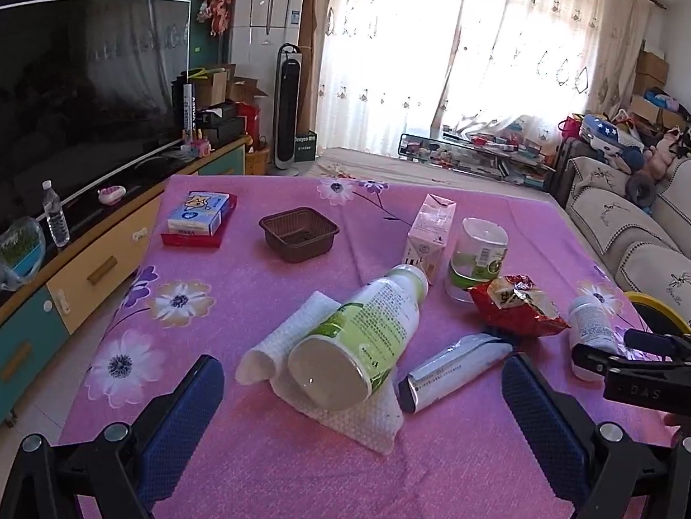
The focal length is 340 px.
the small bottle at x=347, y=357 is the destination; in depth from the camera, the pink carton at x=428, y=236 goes closer
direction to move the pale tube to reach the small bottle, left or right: left
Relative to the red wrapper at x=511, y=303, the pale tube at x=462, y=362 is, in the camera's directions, 0.055 m to the left, 0.038 m down and 0.033 m back.
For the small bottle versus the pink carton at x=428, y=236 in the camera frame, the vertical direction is down.
